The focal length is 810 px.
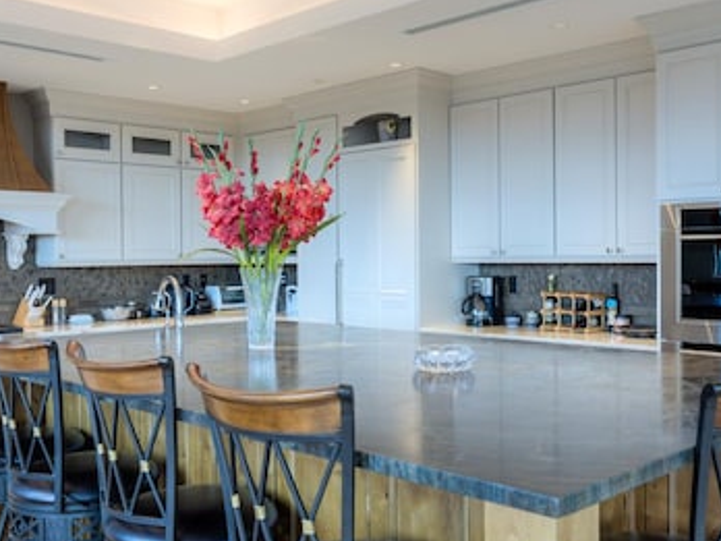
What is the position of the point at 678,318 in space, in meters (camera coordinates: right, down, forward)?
(1.56, 0.24, 4.02)

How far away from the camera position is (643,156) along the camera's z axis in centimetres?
454

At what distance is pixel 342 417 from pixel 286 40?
3.45 metres

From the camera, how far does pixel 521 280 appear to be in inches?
216

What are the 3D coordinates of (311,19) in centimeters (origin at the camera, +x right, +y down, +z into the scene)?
(-25, -131, 429)

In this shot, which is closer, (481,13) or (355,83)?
(481,13)

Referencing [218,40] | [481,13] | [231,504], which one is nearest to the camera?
[231,504]

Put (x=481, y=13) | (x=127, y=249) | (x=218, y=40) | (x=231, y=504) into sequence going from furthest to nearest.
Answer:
1. (x=127, y=249)
2. (x=218, y=40)
3. (x=481, y=13)
4. (x=231, y=504)

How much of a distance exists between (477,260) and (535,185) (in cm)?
64

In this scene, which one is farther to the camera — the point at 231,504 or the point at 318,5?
the point at 318,5

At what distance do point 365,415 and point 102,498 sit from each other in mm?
740

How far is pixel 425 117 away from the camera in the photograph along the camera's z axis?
17.4 feet

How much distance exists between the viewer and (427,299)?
5.34 metres

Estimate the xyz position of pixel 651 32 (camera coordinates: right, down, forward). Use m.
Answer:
(1.45, -1.19, 4.13)

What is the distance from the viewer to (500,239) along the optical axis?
5.20m

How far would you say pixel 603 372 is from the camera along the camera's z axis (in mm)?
2373

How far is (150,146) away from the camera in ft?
20.1

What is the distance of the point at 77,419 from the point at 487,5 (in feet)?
8.43

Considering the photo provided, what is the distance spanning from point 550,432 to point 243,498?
87 cm

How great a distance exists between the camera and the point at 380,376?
2283 mm

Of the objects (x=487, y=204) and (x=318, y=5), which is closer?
(x=318, y=5)

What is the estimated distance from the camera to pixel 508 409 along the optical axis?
180cm

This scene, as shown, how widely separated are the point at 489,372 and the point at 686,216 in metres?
2.08
